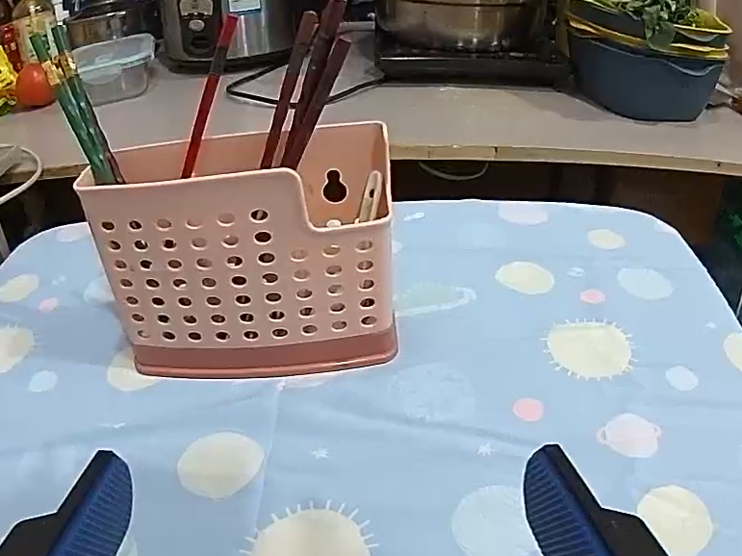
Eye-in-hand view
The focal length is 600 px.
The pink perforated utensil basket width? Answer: Around 18.0 cm.
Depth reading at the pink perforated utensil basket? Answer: Around 35.2 cm.
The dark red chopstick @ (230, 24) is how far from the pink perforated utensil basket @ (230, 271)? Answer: Around 15.0 cm.
